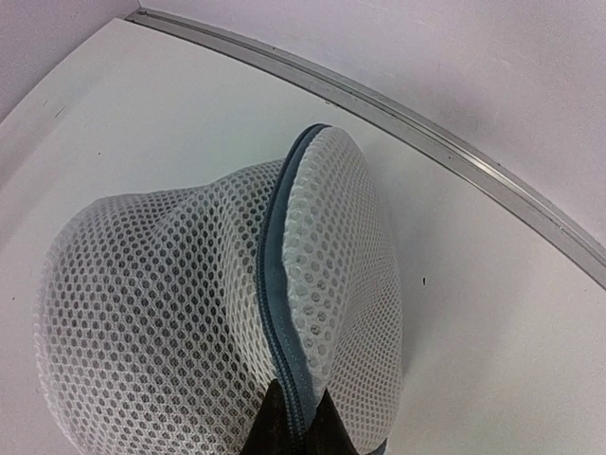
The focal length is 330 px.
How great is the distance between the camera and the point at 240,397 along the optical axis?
0.098m

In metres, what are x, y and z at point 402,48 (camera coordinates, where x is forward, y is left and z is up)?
(0.259, -0.098, 0.166)

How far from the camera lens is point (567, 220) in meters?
0.247

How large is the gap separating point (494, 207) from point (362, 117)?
0.489ft

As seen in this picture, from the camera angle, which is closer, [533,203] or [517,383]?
[517,383]

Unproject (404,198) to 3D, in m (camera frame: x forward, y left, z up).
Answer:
(0.256, -0.089, 0.024)

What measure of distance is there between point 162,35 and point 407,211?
413 mm

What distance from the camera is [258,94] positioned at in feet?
1.034

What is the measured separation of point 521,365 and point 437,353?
0.244 feet

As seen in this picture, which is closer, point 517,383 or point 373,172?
point 517,383

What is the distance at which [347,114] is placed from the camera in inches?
11.77

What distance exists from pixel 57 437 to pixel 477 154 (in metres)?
0.478

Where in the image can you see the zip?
(270, 285)

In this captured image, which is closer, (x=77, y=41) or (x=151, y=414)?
(x=151, y=414)

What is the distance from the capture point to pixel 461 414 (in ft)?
0.614

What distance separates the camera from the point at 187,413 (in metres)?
0.097

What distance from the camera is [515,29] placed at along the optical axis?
16.9 centimetres

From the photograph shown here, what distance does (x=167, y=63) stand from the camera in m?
0.356
